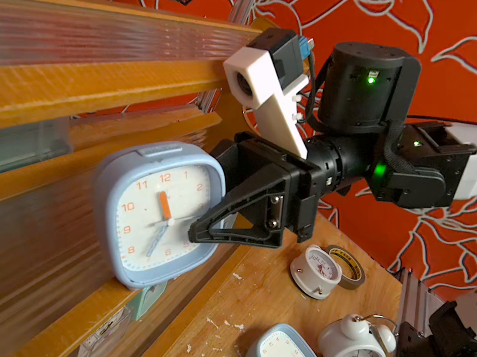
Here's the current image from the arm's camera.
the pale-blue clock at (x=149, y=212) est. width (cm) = 9.6
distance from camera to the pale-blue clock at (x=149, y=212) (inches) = 8.7
